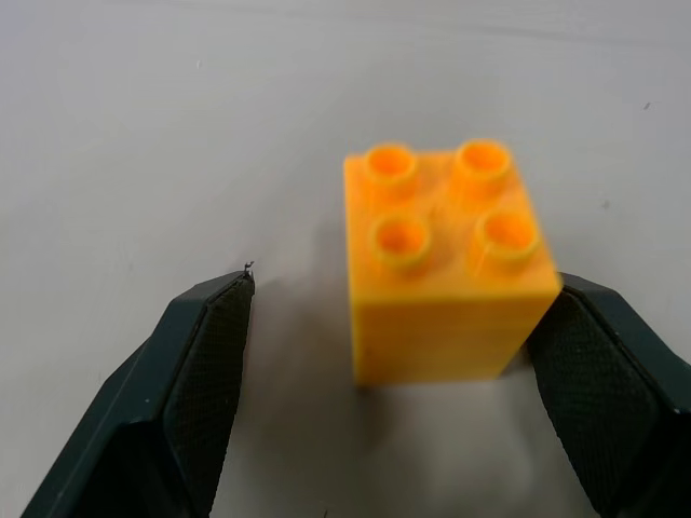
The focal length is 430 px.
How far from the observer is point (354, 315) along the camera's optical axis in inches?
2.81

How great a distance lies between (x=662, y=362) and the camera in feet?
0.200

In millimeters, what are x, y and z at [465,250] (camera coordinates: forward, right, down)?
(71, 20, -2)

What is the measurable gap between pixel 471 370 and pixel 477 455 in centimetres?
1.7

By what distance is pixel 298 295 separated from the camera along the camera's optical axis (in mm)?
103

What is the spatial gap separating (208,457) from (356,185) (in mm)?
55

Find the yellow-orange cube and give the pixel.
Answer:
(445, 259)

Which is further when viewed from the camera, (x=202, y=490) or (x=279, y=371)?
(x=279, y=371)

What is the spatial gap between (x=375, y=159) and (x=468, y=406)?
0.179 ft

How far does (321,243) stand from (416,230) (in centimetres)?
4.5

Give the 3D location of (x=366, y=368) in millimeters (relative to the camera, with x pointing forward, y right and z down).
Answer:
(83, 4, 21)

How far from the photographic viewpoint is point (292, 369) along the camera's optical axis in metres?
0.093

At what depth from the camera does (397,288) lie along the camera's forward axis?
0.068 m

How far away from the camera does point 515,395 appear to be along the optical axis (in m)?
0.090

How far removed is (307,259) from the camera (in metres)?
0.108

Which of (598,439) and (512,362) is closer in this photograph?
(598,439)

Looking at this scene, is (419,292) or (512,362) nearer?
(419,292)

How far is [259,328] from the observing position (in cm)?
9.9
